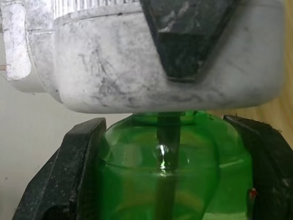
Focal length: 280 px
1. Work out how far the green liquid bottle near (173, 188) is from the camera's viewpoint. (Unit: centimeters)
6.5 centimeters.
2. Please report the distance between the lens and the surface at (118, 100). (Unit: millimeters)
58 millimeters.
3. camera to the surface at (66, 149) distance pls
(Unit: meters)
0.072 meters.
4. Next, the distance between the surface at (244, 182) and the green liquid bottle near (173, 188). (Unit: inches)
0.7 inches.
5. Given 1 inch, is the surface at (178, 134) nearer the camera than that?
No.
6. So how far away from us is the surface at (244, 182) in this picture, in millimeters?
70 millimeters.
